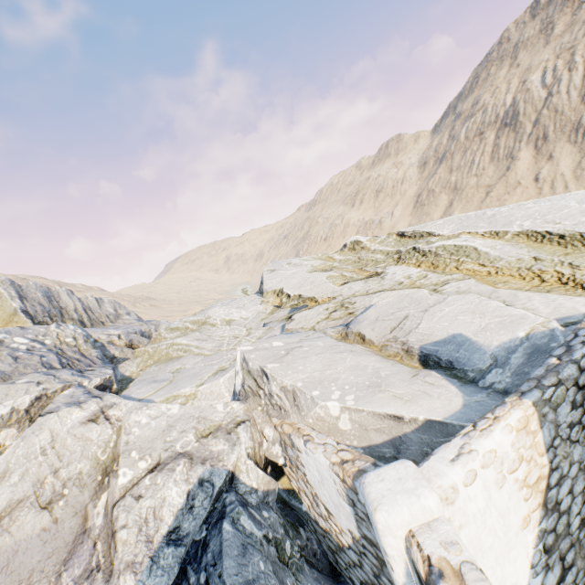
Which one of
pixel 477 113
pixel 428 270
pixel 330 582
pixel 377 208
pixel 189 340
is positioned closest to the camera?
pixel 330 582

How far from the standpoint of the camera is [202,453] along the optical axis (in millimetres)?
5816

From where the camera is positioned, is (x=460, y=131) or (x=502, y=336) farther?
(x=460, y=131)

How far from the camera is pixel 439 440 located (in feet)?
16.7

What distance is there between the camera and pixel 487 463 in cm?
363

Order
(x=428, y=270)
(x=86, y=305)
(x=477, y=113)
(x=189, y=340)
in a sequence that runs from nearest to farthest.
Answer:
(x=428, y=270)
(x=189, y=340)
(x=86, y=305)
(x=477, y=113)

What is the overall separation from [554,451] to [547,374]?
111cm

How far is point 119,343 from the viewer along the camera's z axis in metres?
16.8

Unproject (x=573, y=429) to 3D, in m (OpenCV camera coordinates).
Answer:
(4.35, 2.11, 4.52)

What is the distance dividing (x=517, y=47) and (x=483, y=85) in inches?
294

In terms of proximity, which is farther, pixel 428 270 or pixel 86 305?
pixel 86 305

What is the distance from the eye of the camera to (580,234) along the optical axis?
9594mm

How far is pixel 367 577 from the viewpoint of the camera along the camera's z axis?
461 cm

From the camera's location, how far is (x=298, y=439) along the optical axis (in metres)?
5.31

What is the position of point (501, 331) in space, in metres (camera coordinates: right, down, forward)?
(4.37, 0.81, 6.12)

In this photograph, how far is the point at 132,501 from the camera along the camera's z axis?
5.11 metres

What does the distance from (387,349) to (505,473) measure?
365cm

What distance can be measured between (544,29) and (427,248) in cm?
7310

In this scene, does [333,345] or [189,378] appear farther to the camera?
[189,378]

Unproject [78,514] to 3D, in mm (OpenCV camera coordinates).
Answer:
(-4073, 4212, 5559)

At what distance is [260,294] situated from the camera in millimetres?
16812

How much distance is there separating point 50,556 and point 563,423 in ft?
29.2

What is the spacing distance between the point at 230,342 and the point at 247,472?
694cm
